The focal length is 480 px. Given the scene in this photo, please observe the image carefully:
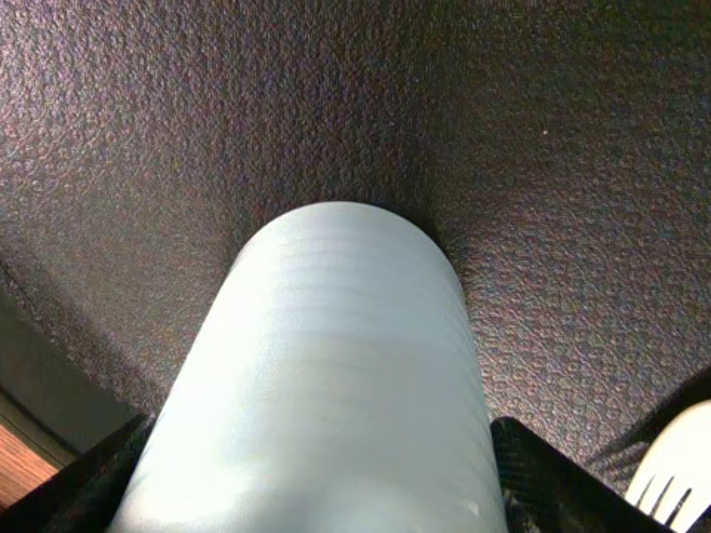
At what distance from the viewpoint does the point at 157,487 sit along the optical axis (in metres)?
0.065

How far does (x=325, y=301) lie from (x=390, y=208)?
0.142ft

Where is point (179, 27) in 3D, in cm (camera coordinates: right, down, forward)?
(-4.2, -5.7, 11.1)

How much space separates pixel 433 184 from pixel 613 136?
42 mm

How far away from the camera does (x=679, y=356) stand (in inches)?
5.30

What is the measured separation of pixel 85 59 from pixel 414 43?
80 mm

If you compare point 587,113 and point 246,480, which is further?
point 587,113

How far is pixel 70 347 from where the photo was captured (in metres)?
0.145

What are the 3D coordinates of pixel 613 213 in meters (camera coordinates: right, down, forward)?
(0.063, -0.013, 0.122)

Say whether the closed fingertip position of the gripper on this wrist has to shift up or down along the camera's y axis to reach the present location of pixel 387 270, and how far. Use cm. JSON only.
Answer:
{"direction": "up", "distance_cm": 3.4}

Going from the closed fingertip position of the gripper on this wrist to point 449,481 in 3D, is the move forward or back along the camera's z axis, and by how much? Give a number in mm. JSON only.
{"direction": "back", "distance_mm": 26}

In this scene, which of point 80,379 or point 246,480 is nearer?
point 246,480

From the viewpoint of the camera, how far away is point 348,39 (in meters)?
0.110

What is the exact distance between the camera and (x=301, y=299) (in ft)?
0.296

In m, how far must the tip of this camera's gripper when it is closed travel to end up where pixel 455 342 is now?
0.033

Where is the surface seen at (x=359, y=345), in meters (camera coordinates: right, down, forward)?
(0.000, 0.013, 0.081)

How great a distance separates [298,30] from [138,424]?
91 mm

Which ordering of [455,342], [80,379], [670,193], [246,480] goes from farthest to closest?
1. [80,379]
2. [670,193]
3. [455,342]
4. [246,480]

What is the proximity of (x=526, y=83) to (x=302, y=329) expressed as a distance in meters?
0.077

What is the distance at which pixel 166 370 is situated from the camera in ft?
0.478

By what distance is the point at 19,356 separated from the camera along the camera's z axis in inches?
5.49

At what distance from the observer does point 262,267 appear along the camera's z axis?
10.5 cm

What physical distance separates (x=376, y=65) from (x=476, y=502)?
0.092 metres

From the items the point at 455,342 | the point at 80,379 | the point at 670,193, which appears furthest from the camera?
the point at 80,379

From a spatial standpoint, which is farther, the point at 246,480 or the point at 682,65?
the point at 682,65

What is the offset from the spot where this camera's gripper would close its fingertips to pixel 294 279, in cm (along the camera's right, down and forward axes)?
(-0.5, -3.2, 0.2)

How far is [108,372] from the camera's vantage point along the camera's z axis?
147 mm
